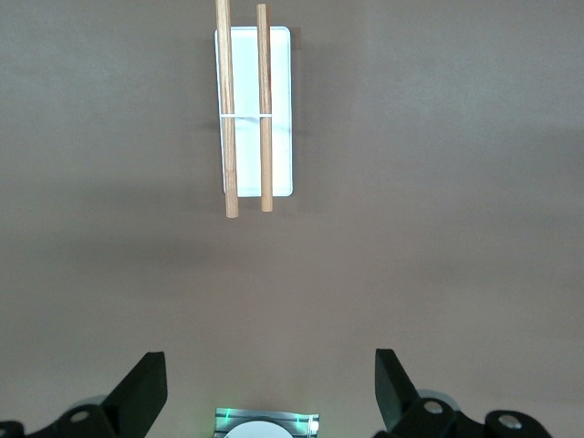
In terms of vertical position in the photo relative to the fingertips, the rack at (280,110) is further up.
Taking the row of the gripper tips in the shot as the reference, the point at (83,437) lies below it.
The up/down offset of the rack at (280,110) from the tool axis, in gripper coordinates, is 193 mm up.
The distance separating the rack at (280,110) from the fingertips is 414 mm.
